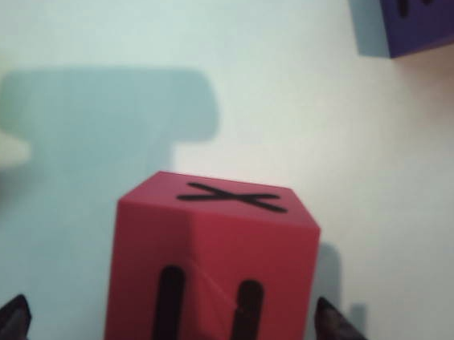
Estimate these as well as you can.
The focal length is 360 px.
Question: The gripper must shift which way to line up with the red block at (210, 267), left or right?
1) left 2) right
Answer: 2

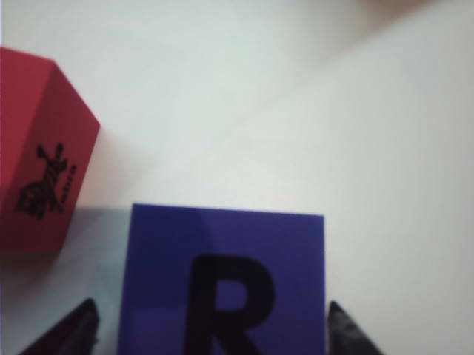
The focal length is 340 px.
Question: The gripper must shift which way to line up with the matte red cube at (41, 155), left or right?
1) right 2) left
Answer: 2

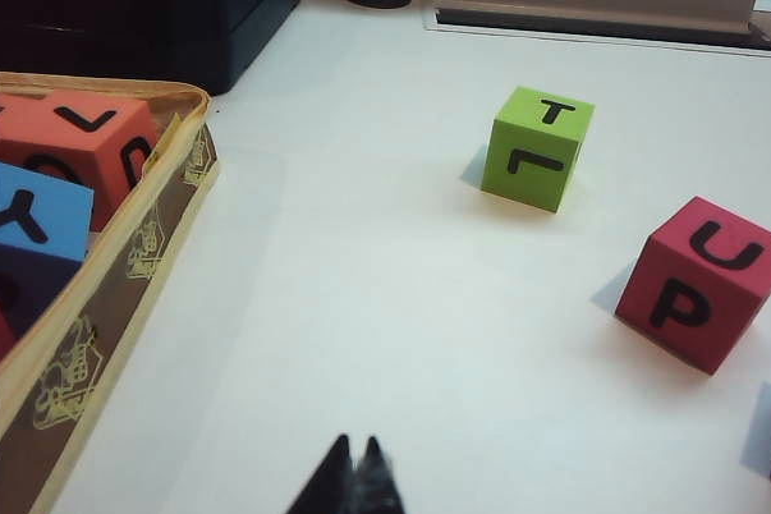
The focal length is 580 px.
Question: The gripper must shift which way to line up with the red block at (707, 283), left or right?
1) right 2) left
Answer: 1

